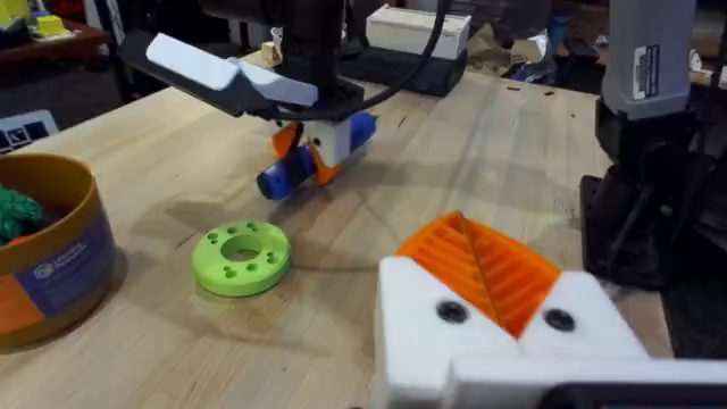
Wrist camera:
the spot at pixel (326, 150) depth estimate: 448 mm
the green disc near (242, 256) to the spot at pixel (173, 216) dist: 110 mm
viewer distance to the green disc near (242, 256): 401 mm
